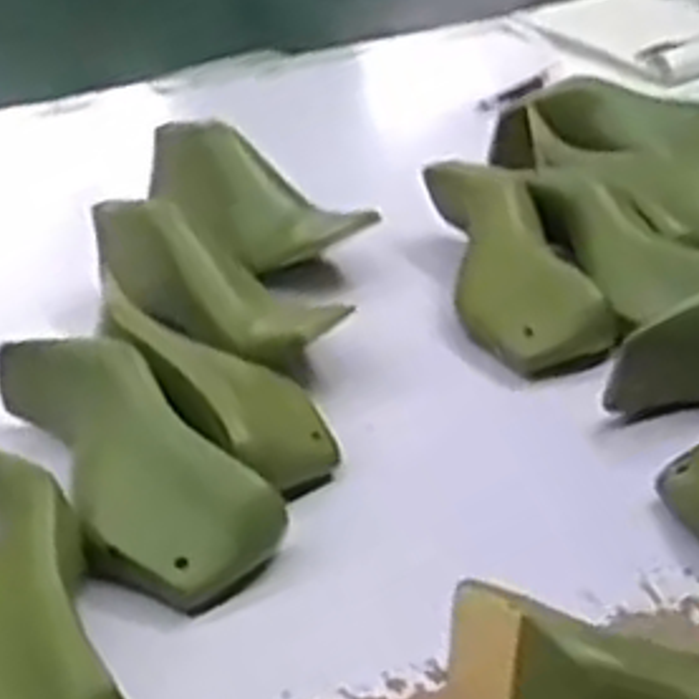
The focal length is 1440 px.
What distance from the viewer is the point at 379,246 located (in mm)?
1101

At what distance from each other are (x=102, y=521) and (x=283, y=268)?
0.348m

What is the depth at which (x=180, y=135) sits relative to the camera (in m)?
1.145

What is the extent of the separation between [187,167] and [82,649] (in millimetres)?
523

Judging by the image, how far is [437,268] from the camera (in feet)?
3.524

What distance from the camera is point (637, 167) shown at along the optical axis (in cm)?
106.9

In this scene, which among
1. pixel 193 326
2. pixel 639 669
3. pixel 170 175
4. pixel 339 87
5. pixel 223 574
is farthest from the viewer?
pixel 339 87

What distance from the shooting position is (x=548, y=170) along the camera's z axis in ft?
3.582

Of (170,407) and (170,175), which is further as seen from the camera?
(170,175)

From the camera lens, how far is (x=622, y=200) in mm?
1049

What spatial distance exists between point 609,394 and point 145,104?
702mm

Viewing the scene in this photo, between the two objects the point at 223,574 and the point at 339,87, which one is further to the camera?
the point at 339,87

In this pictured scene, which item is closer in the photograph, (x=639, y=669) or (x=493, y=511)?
(x=639, y=669)

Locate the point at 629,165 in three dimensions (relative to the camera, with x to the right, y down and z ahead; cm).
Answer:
(21.1, -13.9, 107.1)

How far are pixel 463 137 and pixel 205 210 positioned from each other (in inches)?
17.82

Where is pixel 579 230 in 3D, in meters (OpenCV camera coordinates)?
(0.169, -0.087, 1.049)

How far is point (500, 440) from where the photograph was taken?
2.924 ft

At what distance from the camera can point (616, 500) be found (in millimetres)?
833

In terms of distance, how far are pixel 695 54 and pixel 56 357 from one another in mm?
758

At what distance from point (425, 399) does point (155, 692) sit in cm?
29.6

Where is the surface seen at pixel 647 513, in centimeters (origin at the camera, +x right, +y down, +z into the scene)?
(17.0, 9.3, 82.1)

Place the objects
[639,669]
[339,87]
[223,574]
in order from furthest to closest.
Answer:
1. [339,87]
2. [223,574]
3. [639,669]

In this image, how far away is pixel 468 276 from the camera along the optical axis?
1.030 metres
